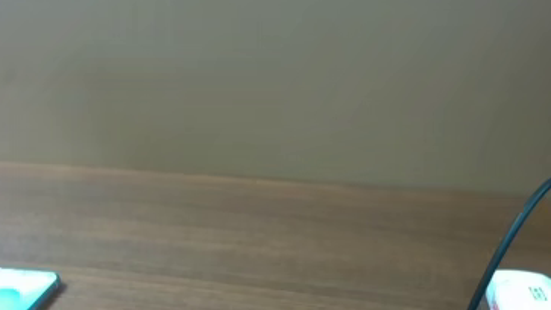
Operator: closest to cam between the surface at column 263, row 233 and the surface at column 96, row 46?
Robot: the surface at column 263, row 233
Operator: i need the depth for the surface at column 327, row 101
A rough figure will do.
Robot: 60 centimetres
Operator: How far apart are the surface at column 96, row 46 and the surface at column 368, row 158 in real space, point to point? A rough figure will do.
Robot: 37 centimetres
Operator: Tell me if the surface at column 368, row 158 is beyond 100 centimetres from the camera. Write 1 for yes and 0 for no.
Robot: 0
